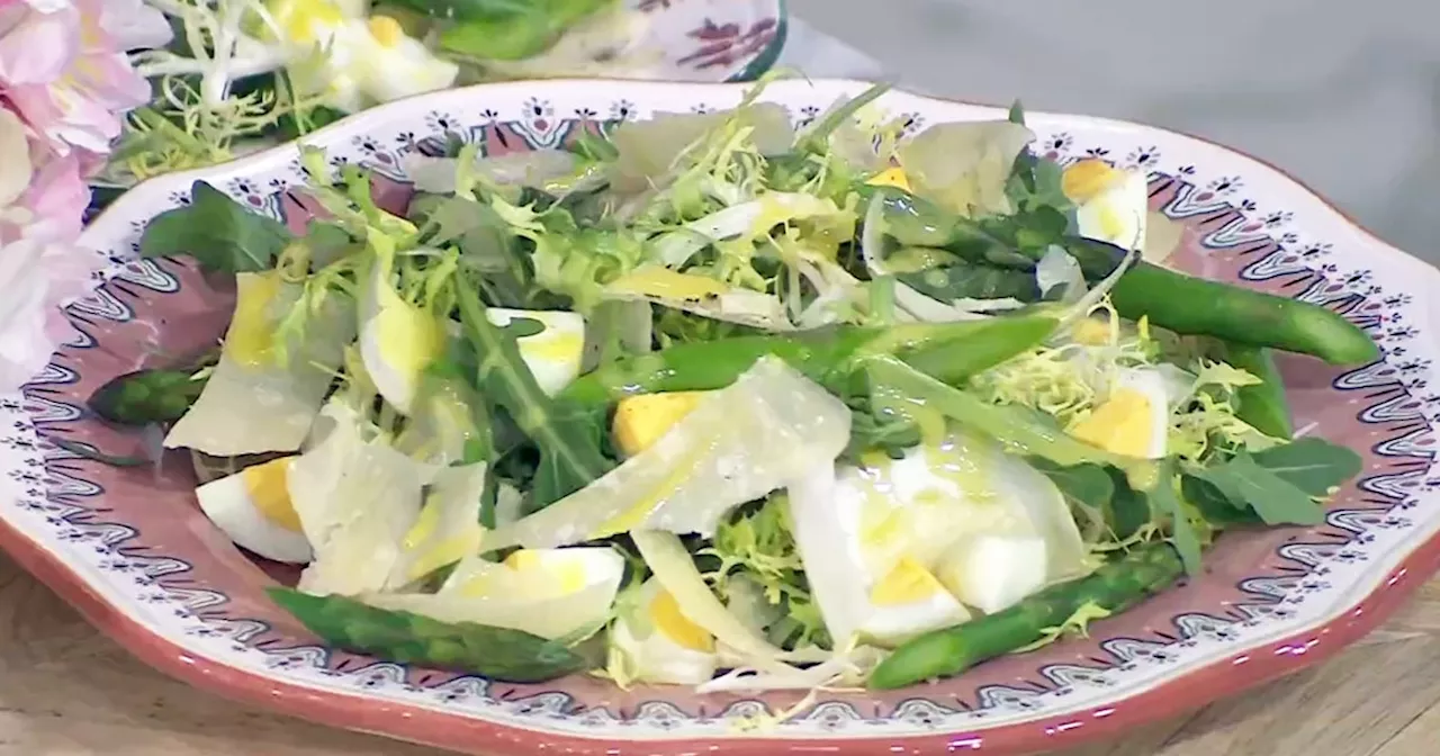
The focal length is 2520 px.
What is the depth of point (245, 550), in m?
0.726
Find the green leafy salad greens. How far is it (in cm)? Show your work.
Location: (731, 399)
Edge pixels: (92, 399), (1371, 356)
Size in the image = √((1371 − 92)² + (399 − 356)²) = 1280 px
Real size ≈ 37.0 cm
Depth = focal length × real size ÷ size in the image = 2520 × 37.0 ÷ 1280 = 72.8 cm
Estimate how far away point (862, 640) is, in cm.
68.0
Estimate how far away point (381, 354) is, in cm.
72.0
